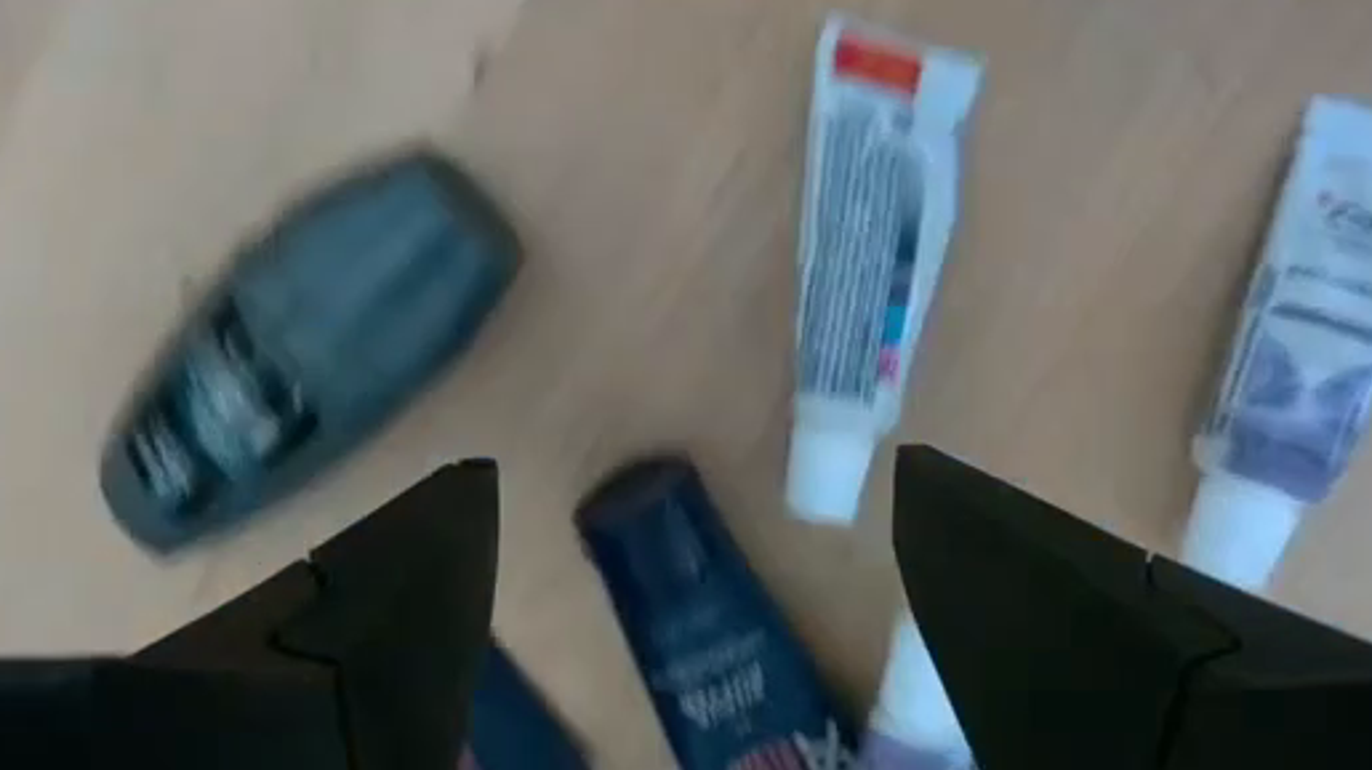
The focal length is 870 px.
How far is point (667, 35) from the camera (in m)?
0.187
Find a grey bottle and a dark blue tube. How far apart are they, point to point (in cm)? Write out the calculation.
Grey bottle: pixel (302, 347), depth ≈ 16.2 cm
Dark blue tube: pixel (701, 630), depth ≈ 17.8 cm
Offset in the image plane ≈ 9.7 cm
Depth offset = 17.8 - 16.2 = 1.6 cm
Distance = sqrt(offset in the image plane^2 + depth offset^2) = sqrt(9.7^2 + 1.6^2) = 9.8 cm
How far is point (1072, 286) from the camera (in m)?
0.185
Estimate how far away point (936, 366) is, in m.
0.189
